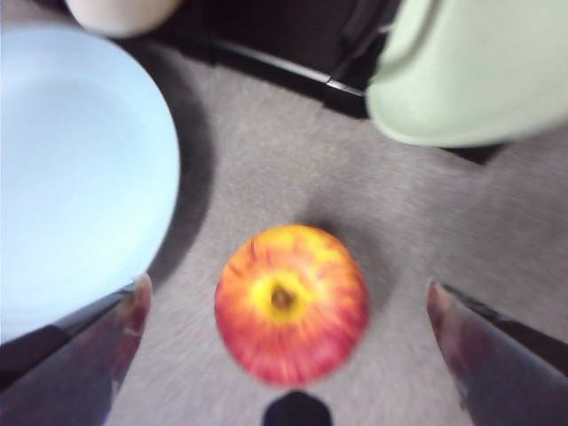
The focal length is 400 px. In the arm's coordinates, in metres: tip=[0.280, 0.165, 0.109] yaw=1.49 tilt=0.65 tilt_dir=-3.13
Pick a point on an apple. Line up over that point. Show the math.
Apple: pixel (292, 303)
Where the gripper would land: (295, 296)
Offset right in the image ≈ -0.001 m
Offset up in the image ≈ -0.002 m
Image right, in the arm's axes = (cos(yaw), sin(yaw)) = (cos(1.49), sin(1.49)) = (0.081, 0.997)
Image up, in the arm's axes = (-sin(yaw), cos(yaw)) = (-0.997, 0.081)
Move = offset right × image right + offset up × image up = -0.001 × (0.081, 0.997) + (-0.002) × (-0.997, 0.081) = (0.002, -0.001) m
New position = tip + move = (0.280, 0.165) + (0.002, -0.001) = (0.282, 0.164) m
Distance to move = √(0.002² + (-0.001)²) = 0.002 m
Lined up to begin with (within 0.02 m)? 0.002 < 0.02, so yes
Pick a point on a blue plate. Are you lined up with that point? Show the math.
Blue plate: pixel (75, 169)
Where the gripper would land: (295, 296)
Offset right in the image ≈ -0.137 m
Offset up in the image ≈ 0.078 m
Image right, in the arm's axes = (cos(yaw), sin(yaw)) = (cos(1.49), sin(1.49)) = (0.081, 0.997)
Image up, in the arm's axes = (-sin(yaw), cos(yaw)) = (-0.997, 0.081)
Move = offset right × image right + offset up × image up = -0.137 × (0.081, 0.997) + 0.078 × (-0.997, 0.081) = (-0.089, -0.130) m
New position = tip + move = (0.280, 0.165) + (-0.089, -0.130) = (0.191, 0.035) m
Distance to move = √((-0.089)² + (-0.130)²) = 0.158 m
Lined up (within 0.02 m)? 0.158 ≥ 0.02, so no
